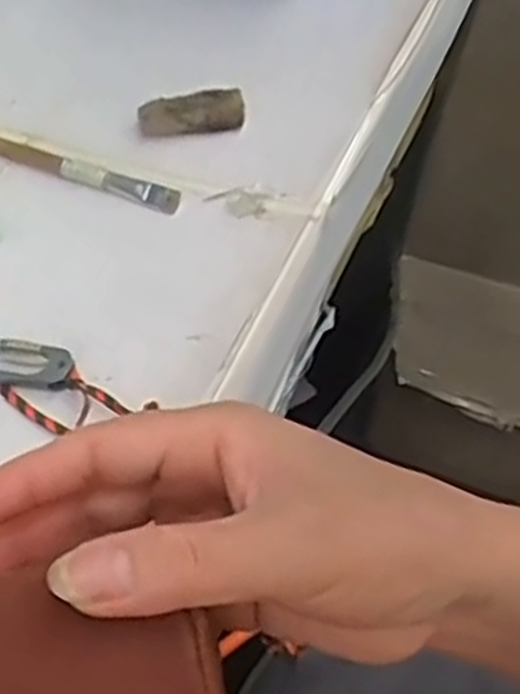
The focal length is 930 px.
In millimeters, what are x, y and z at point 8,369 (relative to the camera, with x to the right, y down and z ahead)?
(-106, 10, 388)

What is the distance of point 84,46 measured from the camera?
0.539 metres

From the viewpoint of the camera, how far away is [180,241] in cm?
43.3

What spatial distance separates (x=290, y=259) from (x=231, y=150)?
0.271 ft

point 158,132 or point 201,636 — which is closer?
point 201,636

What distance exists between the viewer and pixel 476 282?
92.9 centimetres

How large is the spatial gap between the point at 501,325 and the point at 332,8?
18.65 inches

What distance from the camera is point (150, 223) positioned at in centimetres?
44.3

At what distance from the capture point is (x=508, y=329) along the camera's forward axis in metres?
0.937

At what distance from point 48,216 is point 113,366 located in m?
0.099

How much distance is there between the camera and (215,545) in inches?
8.97

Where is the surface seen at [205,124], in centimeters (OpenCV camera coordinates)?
(-2.8, -11.1, 47.8)

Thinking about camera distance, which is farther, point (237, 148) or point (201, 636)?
point (237, 148)

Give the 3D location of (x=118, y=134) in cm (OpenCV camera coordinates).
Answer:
(-7.2, -10.8, 48.2)

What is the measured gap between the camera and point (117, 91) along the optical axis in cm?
50.3

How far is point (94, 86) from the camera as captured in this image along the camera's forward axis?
1.672 feet

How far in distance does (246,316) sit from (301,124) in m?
0.127

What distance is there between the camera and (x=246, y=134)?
1.574 feet

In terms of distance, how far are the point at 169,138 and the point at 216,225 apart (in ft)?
0.224

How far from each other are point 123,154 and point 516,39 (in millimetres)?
401
